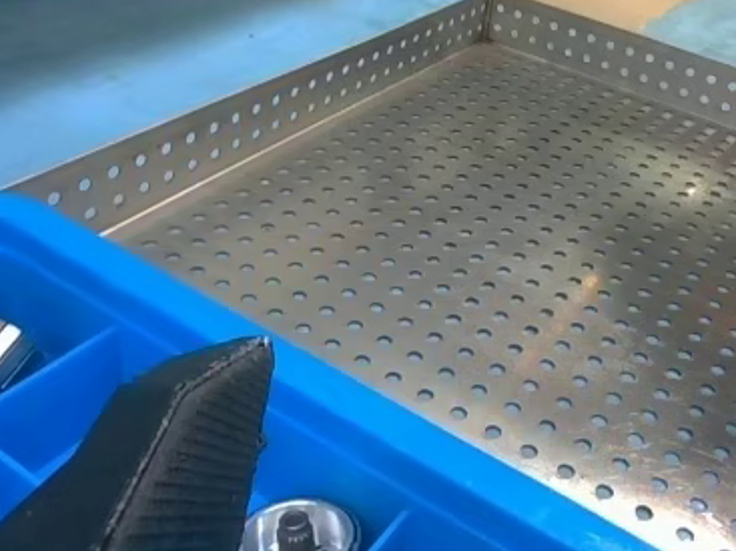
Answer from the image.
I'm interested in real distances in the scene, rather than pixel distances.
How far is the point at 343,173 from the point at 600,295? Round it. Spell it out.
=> fifteen centimetres
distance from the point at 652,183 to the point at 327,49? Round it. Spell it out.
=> twenty-four centimetres
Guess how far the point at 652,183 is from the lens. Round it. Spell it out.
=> forty-three centimetres
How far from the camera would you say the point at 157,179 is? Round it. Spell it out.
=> thirty-eight centimetres
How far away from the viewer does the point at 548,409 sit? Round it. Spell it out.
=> twenty-nine centimetres
